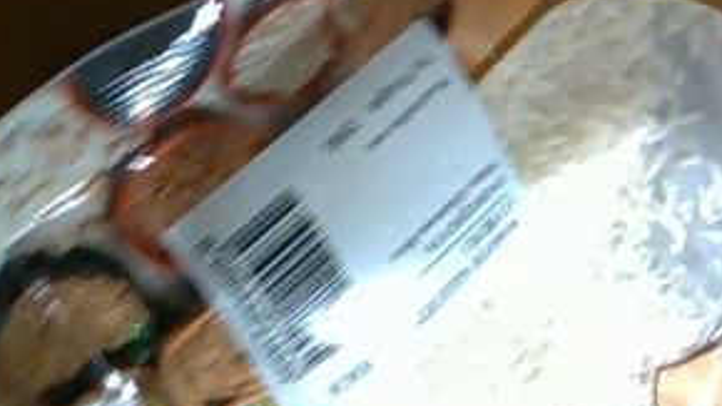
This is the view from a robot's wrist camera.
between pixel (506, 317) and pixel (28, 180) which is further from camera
pixel (506, 317)

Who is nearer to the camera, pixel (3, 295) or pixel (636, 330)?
pixel (3, 295)

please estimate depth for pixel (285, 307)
10.9 centimeters

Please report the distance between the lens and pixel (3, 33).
10.1 centimeters

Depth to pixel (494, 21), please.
12.6 centimeters

